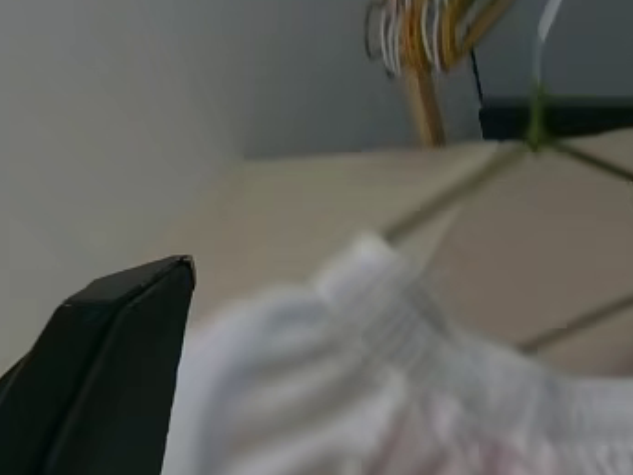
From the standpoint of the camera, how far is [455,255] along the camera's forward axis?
59.0 cm

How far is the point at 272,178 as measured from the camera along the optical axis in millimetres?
862

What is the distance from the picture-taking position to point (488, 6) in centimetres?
77.3

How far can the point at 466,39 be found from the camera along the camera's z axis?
2.352 ft

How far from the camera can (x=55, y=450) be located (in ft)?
0.208

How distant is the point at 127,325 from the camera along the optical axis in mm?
79

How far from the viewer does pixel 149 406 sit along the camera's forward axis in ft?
0.274

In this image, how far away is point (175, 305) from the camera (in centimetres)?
9.7
